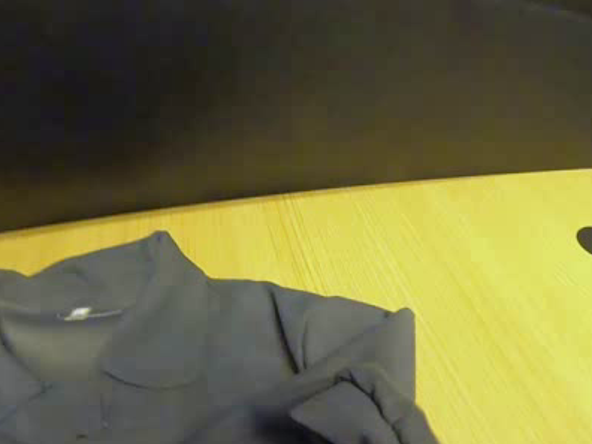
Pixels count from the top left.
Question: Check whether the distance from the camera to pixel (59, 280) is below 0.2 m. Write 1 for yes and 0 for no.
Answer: 0

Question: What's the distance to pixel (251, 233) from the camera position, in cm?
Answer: 41.0 cm

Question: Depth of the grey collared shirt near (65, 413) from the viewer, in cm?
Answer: 26.9 cm

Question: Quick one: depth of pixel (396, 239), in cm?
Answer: 40.2 cm

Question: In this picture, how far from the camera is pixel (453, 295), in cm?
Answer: 35.2 cm

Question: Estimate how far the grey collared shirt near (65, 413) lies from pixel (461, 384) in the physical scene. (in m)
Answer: 0.268 m

